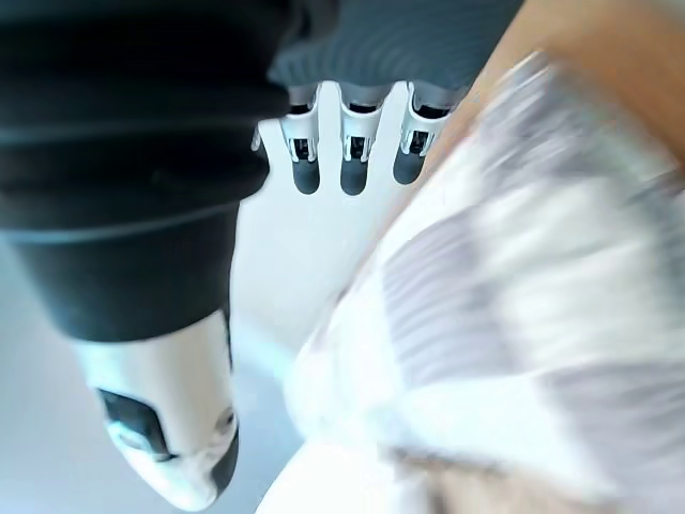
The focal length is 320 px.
<question>depth from camera for the point at <177, 273>
Answer in millimeters.</question>
<answer>58</answer>
<question>depth from camera for the point at <135, 458>
Answer in millimeters.</question>
<answer>74</answer>
<question>If I drew a straight line from the point at <29, 275> to the point at <184, 495>, how long would it be in millimeters?</question>
<answer>60</answer>
